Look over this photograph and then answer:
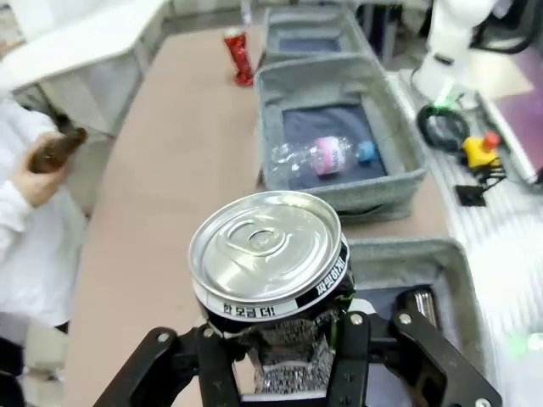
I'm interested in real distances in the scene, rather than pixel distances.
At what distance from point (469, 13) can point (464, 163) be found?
368 mm

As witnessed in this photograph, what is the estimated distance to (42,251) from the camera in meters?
0.447

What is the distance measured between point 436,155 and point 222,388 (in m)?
0.751

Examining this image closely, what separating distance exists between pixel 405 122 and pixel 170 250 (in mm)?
397

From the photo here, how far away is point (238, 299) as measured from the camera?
3.63 inches

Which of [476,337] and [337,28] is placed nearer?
[476,337]

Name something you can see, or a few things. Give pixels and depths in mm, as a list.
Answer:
- can [266, 254]: 104 mm

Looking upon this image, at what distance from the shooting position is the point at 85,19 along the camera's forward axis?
1.133 meters

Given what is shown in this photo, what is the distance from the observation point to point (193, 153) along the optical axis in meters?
0.539

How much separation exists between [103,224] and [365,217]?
1.392ft

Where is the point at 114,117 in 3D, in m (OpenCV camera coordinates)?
(-1.093, -0.633, 1.879)

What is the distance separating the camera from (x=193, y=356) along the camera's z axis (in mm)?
99

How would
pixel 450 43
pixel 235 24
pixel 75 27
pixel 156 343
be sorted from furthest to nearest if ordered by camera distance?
pixel 235 24 > pixel 75 27 > pixel 450 43 > pixel 156 343

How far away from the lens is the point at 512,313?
45.1 centimetres

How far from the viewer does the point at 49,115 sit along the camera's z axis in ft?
5.962

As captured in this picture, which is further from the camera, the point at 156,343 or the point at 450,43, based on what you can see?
the point at 450,43

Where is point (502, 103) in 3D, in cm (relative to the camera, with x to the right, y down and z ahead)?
(67.8, -30.9, 68.7)

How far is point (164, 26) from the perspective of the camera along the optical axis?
2796 millimetres
